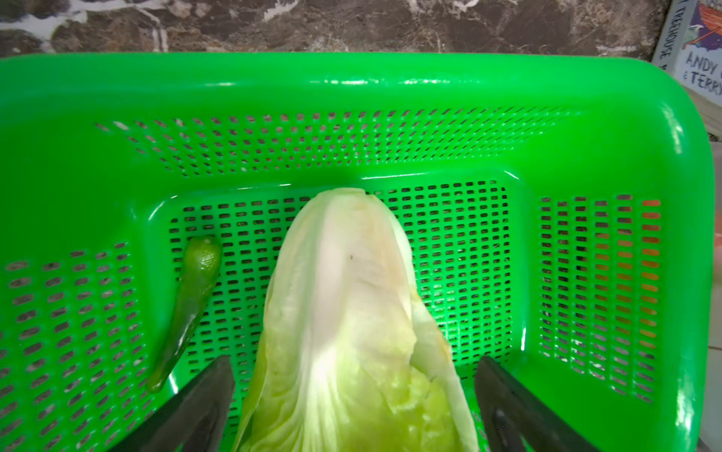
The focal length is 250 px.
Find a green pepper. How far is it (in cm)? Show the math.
Location: (191, 301)
Edge pixels: (168, 378), (209, 236)
Span in the image = sqrt((209 - 168)^2 + (378 - 236)^2) = 148 px
Real span: about 9.8 cm
Depth = focal length * real span / span in the image = 250 * 9.8 / 148 = 16.6 cm
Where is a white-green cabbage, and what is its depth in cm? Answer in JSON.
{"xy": [352, 313], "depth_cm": 10.9}
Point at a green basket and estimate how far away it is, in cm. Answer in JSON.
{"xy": [352, 78], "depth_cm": 10.2}
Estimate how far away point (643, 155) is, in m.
0.153
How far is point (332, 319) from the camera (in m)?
0.108
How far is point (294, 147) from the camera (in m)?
0.144
